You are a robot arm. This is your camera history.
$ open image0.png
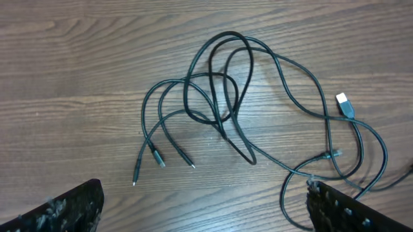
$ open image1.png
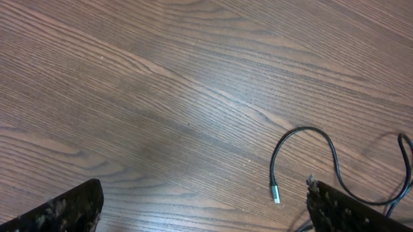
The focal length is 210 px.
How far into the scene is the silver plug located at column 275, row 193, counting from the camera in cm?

Approximately 33.8 cm

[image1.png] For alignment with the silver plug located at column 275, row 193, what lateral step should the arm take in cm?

Right by 11.0 cm

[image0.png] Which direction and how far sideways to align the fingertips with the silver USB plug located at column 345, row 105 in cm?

Right by 22.1 cm

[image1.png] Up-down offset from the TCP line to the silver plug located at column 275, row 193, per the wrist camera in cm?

Down by 18.8 cm

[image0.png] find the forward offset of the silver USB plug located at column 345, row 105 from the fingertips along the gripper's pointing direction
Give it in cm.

Approximately 23.7 cm

